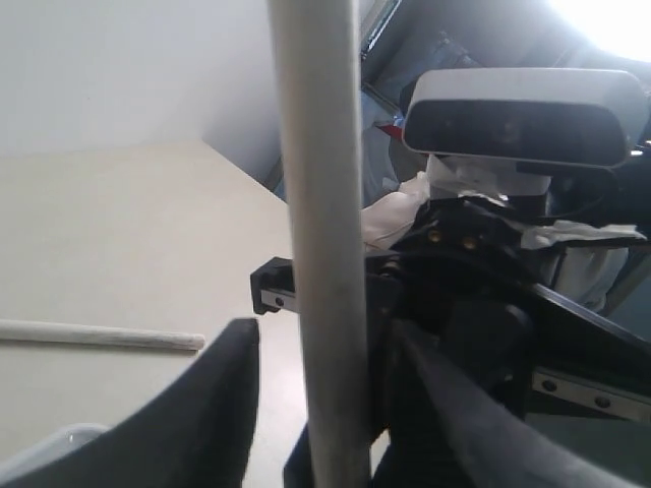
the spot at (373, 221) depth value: 31.9 in
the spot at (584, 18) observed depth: 98.9 in
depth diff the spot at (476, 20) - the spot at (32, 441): 125.4 in
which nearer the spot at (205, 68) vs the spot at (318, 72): the spot at (318, 72)
